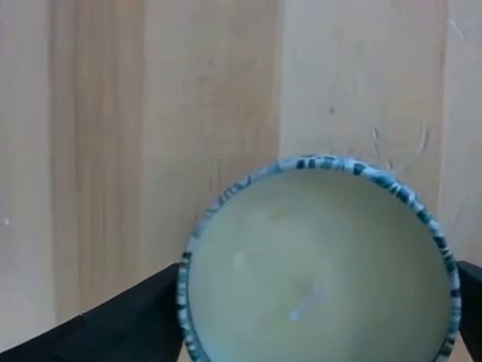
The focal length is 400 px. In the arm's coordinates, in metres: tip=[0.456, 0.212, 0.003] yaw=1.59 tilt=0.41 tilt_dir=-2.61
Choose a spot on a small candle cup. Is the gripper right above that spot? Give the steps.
Small candle cup: at (319, 297)
Where the gripper would land: (330, 283)
Error right in the image ≈ -0.001 m
Error up in the image ≈ -0.001 m
Image right, in the arm's axes = (cos(yaw), sin(yaw)) = (cos(1.59), sin(1.59)) = (-0.019, 1.000)
Image up, in the arm's axes = (-sin(yaw), cos(yaw)) = (-1.000, -0.019)
Move = error right × image right + error up × image up = -0.001 × (-0.019, 1.000) + (-0.001) × (-1.000, -0.019) = (0.001, -0.001) m
New position = tip + move = (0.456, 0.212) + (0.001, -0.001) = (0.457, 0.211) m
Distance to move = √(0.001² + (-0.001)²) = 0.001 m
Lined up (within 0.02 m)? 0.001 < 0.02, so yes
